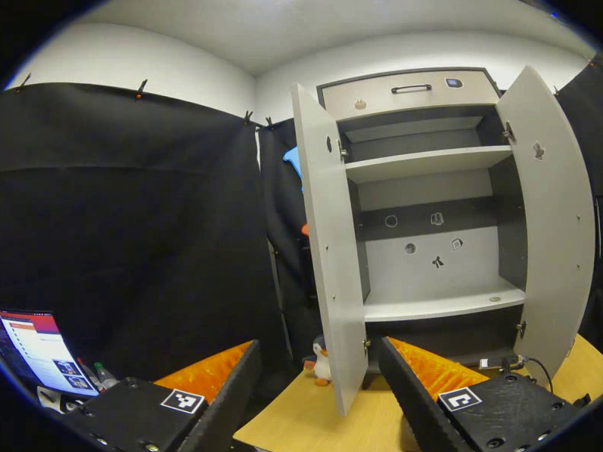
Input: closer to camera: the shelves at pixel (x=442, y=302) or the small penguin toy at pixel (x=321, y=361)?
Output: The shelves.
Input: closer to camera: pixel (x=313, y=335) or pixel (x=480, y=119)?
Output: Pixel (x=480, y=119).
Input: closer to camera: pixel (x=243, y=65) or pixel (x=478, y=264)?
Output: Pixel (x=478, y=264).
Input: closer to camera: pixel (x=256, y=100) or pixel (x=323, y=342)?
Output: Pixel (x=323, y=342).
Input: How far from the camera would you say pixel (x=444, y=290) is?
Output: 727 millimeters.
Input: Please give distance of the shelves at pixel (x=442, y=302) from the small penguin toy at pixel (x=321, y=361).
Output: 459 millimeters.
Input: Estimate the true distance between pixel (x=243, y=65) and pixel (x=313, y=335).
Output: 2253 millimeters.
